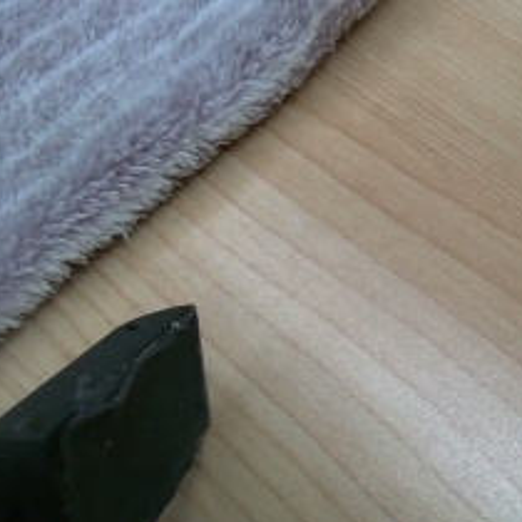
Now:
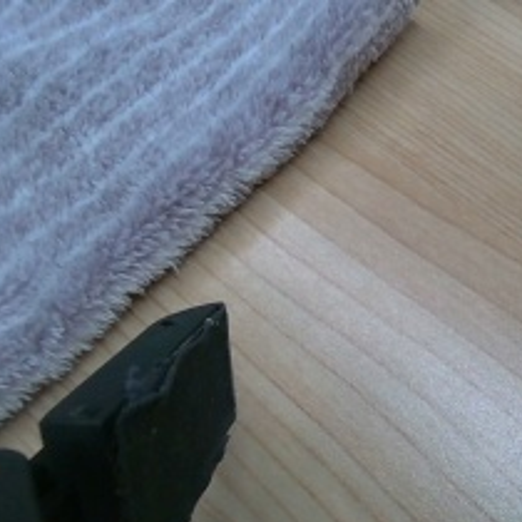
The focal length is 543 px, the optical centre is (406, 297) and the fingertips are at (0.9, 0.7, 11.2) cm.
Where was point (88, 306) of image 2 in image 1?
[16, 274]
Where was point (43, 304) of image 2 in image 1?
out of view
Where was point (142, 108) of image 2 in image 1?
[93, 56]
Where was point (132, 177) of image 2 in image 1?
[77, 129]
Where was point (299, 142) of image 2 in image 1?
[272, 101]
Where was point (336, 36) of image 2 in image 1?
out of view
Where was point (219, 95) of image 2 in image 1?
[183, 45]
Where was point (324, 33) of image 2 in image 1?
out of view
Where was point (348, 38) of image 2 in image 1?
out of view
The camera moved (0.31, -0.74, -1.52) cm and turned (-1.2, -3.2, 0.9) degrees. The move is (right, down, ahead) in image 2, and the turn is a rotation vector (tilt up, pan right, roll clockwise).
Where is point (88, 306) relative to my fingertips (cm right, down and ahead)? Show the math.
In image 1: (16, 274)
Lens distortion: small
Without the rotation = (16, 274) rotated by (1.2, 3.2, -0.9) degrees = (60, 269)
Parallax in y = 269 - 306 = -37 px
Pixels from centre = 269 - 297 = -28 px
Depth = (focal length * move down - pixels from centre * move ahead) / parallax = (543 * (-0.74) - (-28) * (-1.52)) / (-37) = (-401.82 - 42.56) / (-37) = -444.38 / (-37) = 12.0 cm
Right of the camera = (x - centre x) * depth / focal length = (88 - 406) * 12.0 / 543 = -7.0 cm
Down from the camera = (y - centre y) * depth / focal length = (306 - 297) * 12.0 / 543 = 0.2 cm
Offset = (right, down, depth) - fingertips = (-7.0, 0.2, 12.0) - (0.9, 0.7, 11.2) = (-7.9, -0.5, 0.8) cm
Would closing now pinch that exact spot? no
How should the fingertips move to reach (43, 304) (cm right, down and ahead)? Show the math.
In image 1: out of view, so can't triangulate
Estimated depth: about 12.1 cm
Right of the camera = (x - centre x) * depth / focal length = (43 - 406) * 12.1 / 543 = -8.1 cm
Down from the camera = (y - centre y) * depth / focal length = (304 - 297) * 12.1 / 543 = 0.2 cm
Offset = (right, down, depth) - fingertips = (-8.1, 0.2, 12.1) - (0.9, 0.7, 11.2) = (-9.0, -0.5, 0.9) cm
Would closing now pinch that exact spot? no
